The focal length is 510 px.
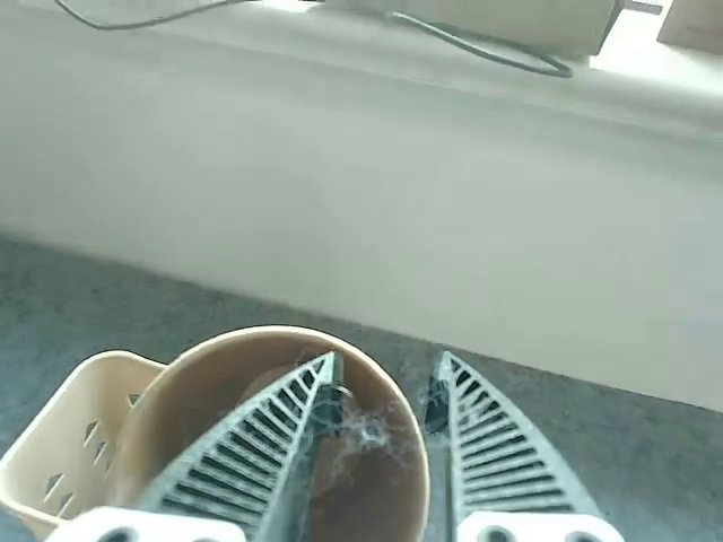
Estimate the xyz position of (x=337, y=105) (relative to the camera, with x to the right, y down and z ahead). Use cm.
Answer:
(-2.7, -11.8, 36.2)

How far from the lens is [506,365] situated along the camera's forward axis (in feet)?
1.512

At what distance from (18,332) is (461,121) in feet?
1.336

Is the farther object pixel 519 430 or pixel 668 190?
pixel 668 190

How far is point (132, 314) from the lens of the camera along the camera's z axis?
18.42 inches

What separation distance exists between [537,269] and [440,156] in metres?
0.120

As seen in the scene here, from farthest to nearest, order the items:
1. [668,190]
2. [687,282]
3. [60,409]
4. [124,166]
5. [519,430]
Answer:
[124,166], [687,282], [668,190], [60,409], [519,430]

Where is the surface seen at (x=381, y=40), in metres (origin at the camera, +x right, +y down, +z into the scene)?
(0.004, -0.136, 0.300)

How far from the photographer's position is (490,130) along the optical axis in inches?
13.57

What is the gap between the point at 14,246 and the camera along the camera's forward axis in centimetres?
52.3

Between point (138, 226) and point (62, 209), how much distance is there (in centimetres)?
8.2

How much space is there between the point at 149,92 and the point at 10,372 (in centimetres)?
24.9

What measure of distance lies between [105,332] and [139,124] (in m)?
0.181

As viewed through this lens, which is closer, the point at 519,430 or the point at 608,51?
the point at 519,430

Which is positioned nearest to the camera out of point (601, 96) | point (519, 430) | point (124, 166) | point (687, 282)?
point (519, 430)

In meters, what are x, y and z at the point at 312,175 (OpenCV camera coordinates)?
(-0.049, -0.076, 0.402)

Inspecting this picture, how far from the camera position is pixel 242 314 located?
1.573 ft

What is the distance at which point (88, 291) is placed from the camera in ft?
1.586

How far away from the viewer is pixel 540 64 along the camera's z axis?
285 mm

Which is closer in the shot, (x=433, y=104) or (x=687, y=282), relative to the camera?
(x=433, y=104)

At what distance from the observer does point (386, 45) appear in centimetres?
30.1

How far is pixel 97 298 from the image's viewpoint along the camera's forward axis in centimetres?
47.8
